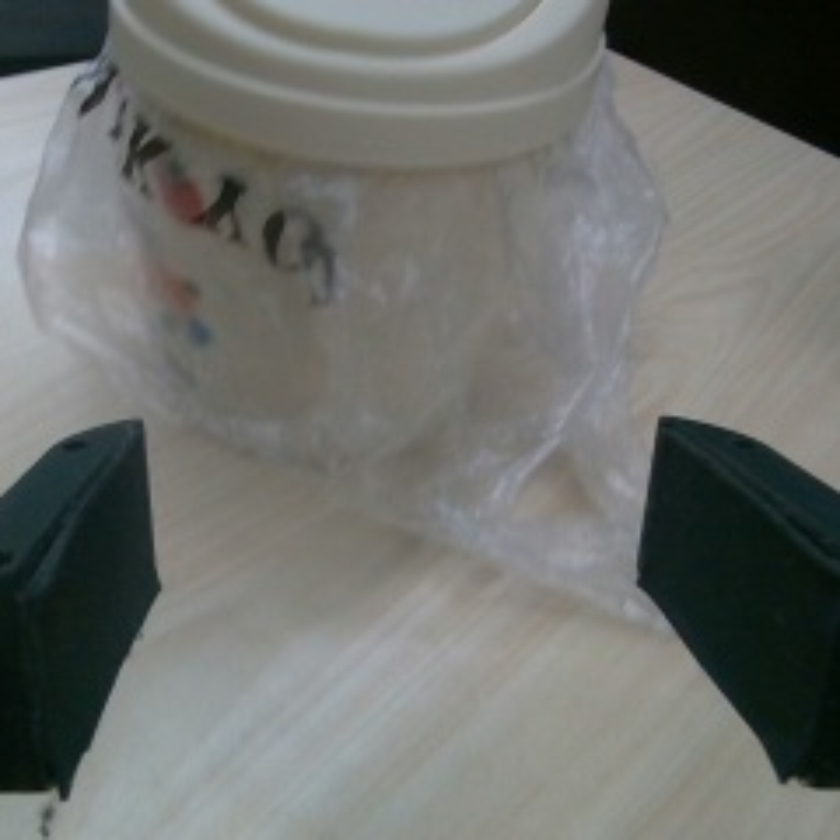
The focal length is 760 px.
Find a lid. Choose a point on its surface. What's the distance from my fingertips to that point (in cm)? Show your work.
Where the fingertips would meet: pixel (390, 471), depth ≈ 11.4 cm
Lid: pixel (358, 82), depth ≈ 16.3 cm
Ahead = object depth - fingertip depth = 16.3 - 11.4 = 4.9 cm
Right of the fingertips ≈ -0.3 cm
Down from the fingertips ≈ -8.0 cm
Straight-line distance = √(ahead² + right² + down²) = √(4.9² + (-0.3)² + (-8.0)²) = 9.4 cm
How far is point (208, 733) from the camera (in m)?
0.199
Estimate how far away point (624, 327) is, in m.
0.236
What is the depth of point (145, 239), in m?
0.209
